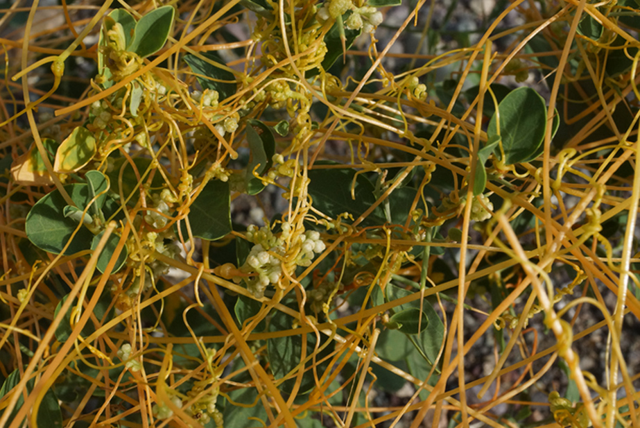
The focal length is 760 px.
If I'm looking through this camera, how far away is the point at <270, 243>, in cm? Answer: The point at <270, 243> is at a depth of 18.4 cm.
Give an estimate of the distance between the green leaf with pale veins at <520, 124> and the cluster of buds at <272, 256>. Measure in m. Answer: The direct distance between the green leaf with pale veins at <520, 124> and the cluster of buds at <272, 256> works out to 0.065 m.
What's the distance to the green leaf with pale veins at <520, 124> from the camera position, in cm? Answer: The green leaf with pale veins at <520, 124> sits 17.1 cm from the camera.
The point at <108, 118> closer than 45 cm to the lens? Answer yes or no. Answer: Yes
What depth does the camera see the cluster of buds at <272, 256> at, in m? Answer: The distance between the lens and the cluster of buds at <272, 256> is 0.184 m.
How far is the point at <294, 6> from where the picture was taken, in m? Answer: The point at <294, 6> sits 0.183 m from the camera.
